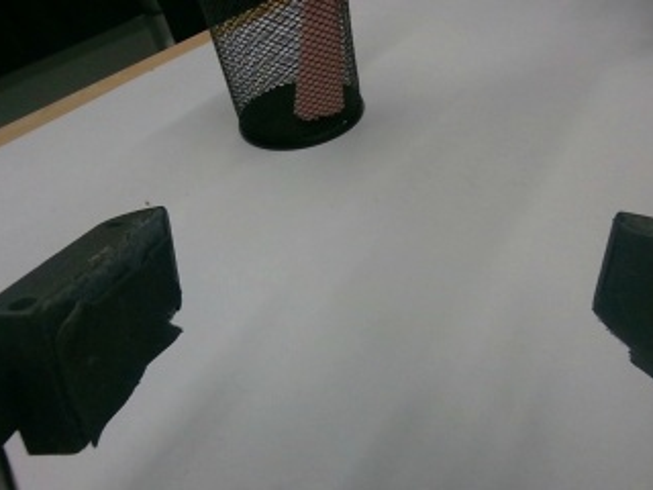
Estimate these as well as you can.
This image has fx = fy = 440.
is pixel (x=594, y=199) closer than 41 centimetres to the camera
Answer yes or no.
=> Yes
how much behind pixel (x=478, y=125) is pixel (x=529, y=47)
Round it.
=> 7 centimetres
Say the depth of pixel (x=398, y=166). Round it.
=> 24 centimetres
At what distance from the camera does pixel (x=572, y=72) appear? Round it.
=> 28 centimetres
Estimate the true distance between pixel (x=517, y=237) and pixel (x=288, y=360). Round it.
=> 11 centimetres
depth from camera for pixel (x=517, y=237)
Round it.
=> 18 centimetres
Tell me the distance from the viewpoint to pixel (x=288, y=360). Round it.
=> 16 centimetres
